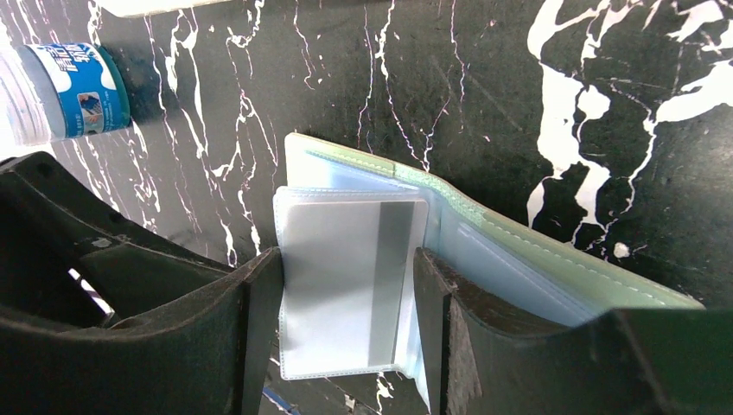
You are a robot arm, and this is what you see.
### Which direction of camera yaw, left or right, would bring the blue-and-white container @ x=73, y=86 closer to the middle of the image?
left

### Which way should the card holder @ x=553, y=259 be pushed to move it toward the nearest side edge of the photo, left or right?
right

